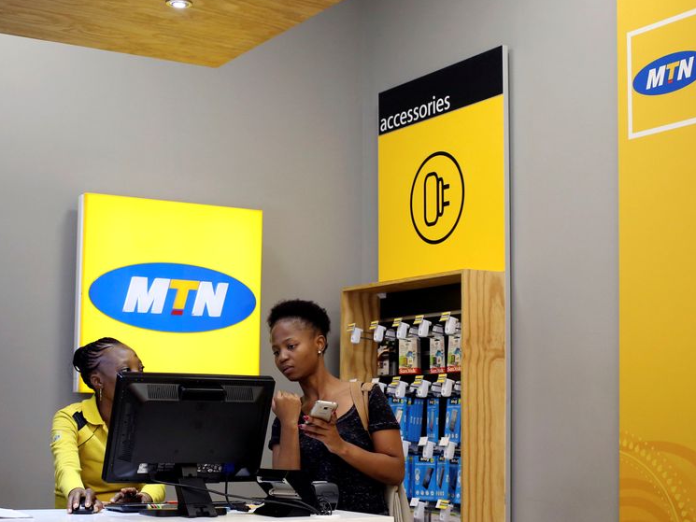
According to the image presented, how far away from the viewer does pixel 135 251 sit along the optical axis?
5.48 meters

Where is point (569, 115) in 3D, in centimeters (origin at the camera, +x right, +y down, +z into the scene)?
(109, -72, 505)

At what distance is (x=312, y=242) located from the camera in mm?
6376

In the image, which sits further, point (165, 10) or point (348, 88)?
point (348, 88)

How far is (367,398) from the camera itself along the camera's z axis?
3.71 metres

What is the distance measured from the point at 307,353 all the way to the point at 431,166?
2.33 metres

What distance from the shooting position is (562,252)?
5.00 meters

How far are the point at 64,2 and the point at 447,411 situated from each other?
8.90 ft

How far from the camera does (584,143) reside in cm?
494

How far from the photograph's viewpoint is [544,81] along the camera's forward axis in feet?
17.1

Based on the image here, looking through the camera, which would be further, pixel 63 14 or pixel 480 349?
pixel 480 349

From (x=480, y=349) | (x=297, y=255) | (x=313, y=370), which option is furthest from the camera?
(x=297, y=255)

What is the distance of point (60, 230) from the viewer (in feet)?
18.0

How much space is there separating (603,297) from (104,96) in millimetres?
2933

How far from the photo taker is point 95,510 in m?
3.07

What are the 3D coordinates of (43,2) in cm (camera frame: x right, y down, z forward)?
(-118, -100, 396)

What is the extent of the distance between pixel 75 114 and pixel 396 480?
302 centimetres

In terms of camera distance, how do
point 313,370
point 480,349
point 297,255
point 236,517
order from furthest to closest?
point 297,255
point 480,349
point 313,370
point 236,517

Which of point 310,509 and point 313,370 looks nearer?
point 310,509

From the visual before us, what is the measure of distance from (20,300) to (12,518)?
263 cm

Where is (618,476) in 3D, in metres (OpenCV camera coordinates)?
(1.21, 0.97, 4.58)

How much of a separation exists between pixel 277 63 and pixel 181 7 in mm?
2387

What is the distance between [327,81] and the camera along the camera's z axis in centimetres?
655
